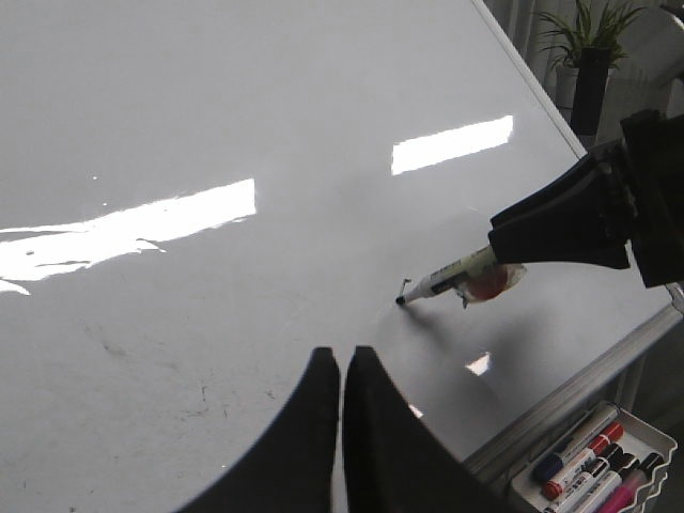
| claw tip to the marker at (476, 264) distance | 23.0 cm |
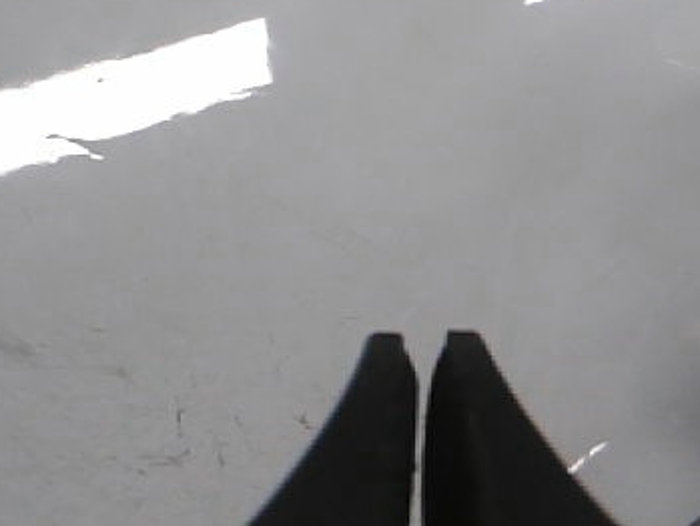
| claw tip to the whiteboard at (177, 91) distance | 23.4 cm |
